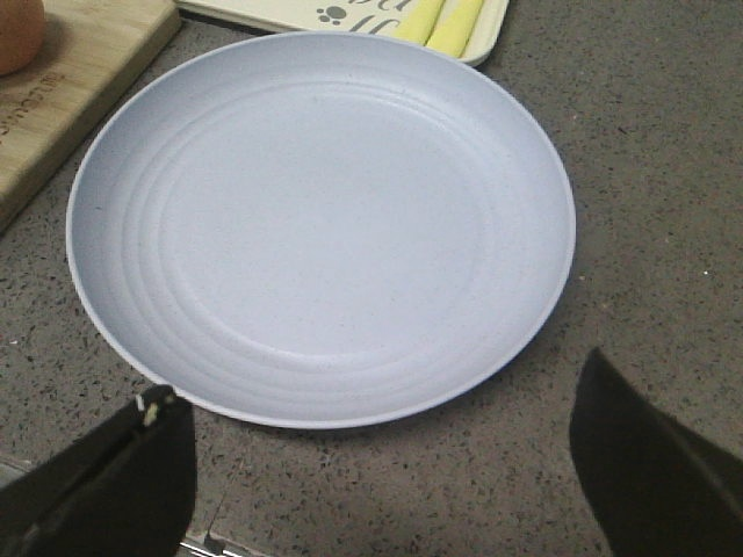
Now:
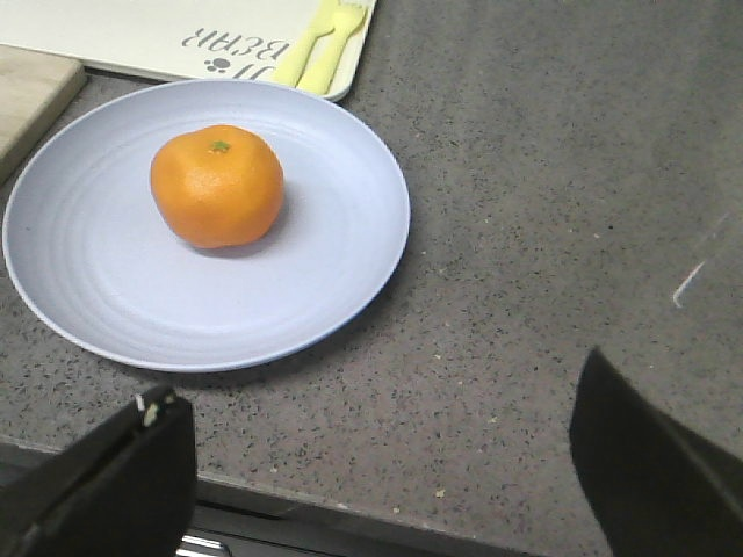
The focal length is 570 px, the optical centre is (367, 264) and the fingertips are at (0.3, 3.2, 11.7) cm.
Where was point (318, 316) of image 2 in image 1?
[442, 355]
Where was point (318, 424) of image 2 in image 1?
[436, 508]
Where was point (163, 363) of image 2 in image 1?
[247, 411]
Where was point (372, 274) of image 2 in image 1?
[515, 306]
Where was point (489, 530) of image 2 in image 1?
out of view
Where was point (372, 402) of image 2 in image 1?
[508, 485]
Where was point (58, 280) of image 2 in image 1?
[128, 275]
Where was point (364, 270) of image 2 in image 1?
[504, 298]
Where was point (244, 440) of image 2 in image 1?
[339, 519]
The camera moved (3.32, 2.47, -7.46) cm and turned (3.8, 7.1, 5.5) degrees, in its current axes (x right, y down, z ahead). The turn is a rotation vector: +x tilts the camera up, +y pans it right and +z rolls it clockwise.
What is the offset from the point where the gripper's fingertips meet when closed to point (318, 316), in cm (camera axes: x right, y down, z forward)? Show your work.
Match in image 1: (442, 355)
Lens distortion: small
Without the rotation = (442, 355) rotated by (-3.8, -7.1, -5.5) degrees = (382, 389)
Disparity in y = 389 - 316 = 73 px
Pixels from centre = 389 - 264 = 125 px
Depth = (focal length * move down - pixels from centre * move ahead) / disparity = (570 * 2.47 - 125 * (-7.46)) / 73 = (1407.9 - (-932.5)) / 73 = 2340.4 / 73 = 32.1 cm
Right of the camera = (x - centre x) * depth / focal length = (318 - 367) * 32.1 / 570 = -2.8 cm
Down from the camera = (y - centre y) * depth / focal length = (316 - 264) * 32.1 / 570 = 2.9 cm
From the fingertips = (right, down, depth) - fingertips = (-2.8, 2.9, 32.1) - (0.3, 3.2, 11.7) = (-3.1, -0.3, 20.4) cm
Between the fingers? no
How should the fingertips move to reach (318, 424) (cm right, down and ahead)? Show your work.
Match in image 1: (436, 508)
Lens distortion: small
Without the rotation = (436, 508) rotated by (-3.8, -7.1, -5.5) degrees = (391, 547)
Disparity in y = 547 - 424 = 123 px
Pixels from centre = 547 - 264 = 283 px
Depth = (focal length * move down - pixels from centre * move ahead) / disparity = (570 * 2.47 - 283 * (-7.46)) / 123 = (1407.9 - (-2111.18)) / 123 = 3519.08 / 123 = 28.6 cm
Right of the camera = (x - centre x) * depth / focal length = (318 - 367) * 28.6 / 570 = -2.5 cm
Down from the camera = (y - centre y) * depth / focal length = (424 - 264) * 28.6 / 570 = 8.0 cm
From the fingertips = (right, down, depth) - fingertips = (-2.5, 8.0, 28.6) - (0.3, 3.2, 11.7) = (-2.8, 4.8, 16.9) cm
Between the fingers? no
